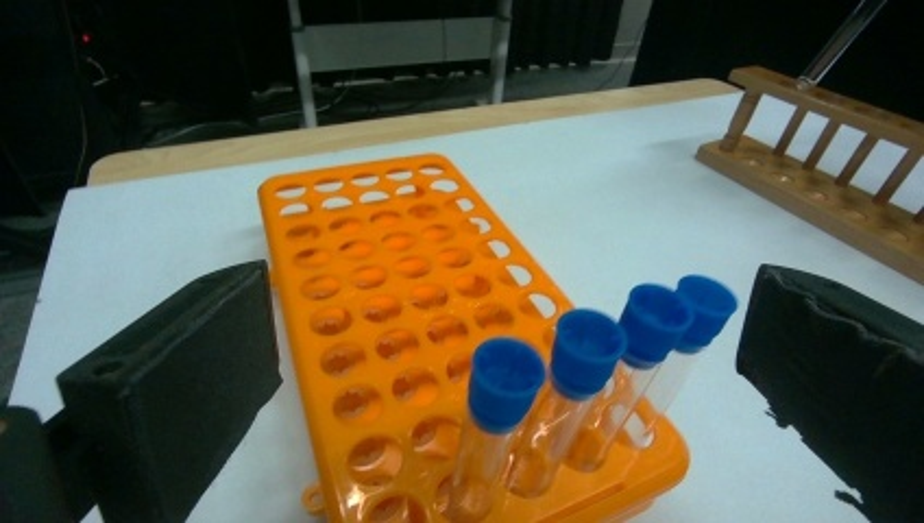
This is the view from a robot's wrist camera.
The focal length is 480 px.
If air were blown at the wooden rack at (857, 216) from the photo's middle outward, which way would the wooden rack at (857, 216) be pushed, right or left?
right
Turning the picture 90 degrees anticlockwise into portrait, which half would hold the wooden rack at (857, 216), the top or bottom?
top
